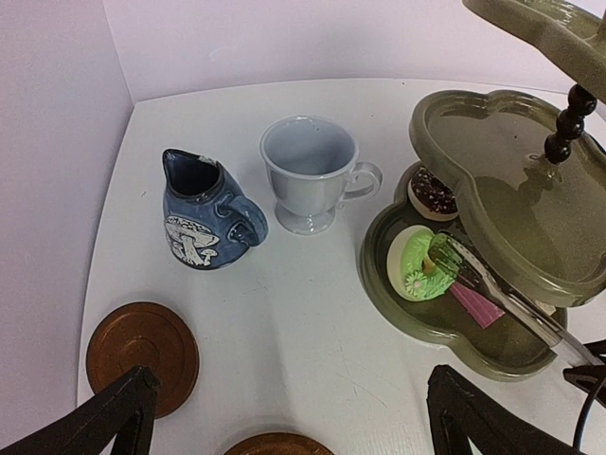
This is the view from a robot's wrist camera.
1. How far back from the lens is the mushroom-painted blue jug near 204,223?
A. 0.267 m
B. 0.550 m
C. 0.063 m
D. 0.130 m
A.
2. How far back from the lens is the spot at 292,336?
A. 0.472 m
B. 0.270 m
B.
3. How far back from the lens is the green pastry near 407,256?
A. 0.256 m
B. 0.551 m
A.
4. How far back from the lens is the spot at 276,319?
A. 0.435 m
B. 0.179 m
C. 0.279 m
C.
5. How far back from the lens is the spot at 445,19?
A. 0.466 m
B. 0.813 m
A.
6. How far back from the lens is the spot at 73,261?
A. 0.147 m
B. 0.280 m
B.
